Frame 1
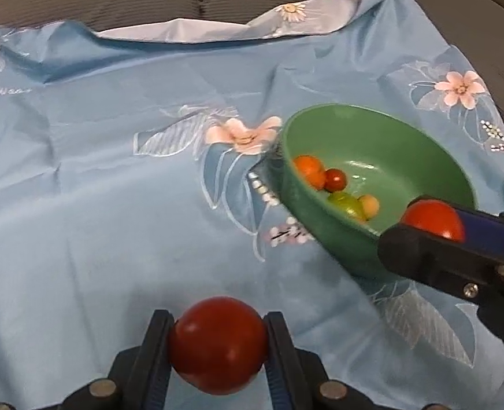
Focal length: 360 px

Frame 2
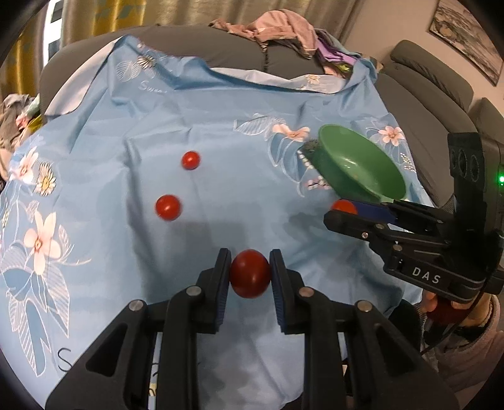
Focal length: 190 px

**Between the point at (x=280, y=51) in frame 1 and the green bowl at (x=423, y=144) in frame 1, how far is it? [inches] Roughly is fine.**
15

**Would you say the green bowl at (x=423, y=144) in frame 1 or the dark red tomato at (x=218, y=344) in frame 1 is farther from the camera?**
green bowl

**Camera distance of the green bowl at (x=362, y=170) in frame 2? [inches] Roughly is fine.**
15

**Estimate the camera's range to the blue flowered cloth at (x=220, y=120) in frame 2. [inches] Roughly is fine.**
13

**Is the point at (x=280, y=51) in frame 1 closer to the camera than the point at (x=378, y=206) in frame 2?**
No

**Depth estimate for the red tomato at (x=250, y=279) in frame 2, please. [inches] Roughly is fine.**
4

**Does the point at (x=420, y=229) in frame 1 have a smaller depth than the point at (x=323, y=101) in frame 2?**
Yes

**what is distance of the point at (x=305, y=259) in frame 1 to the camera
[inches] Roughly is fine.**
11

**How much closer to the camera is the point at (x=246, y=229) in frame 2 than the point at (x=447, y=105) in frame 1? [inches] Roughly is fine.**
16

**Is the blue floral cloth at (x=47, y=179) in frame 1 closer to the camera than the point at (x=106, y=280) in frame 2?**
No

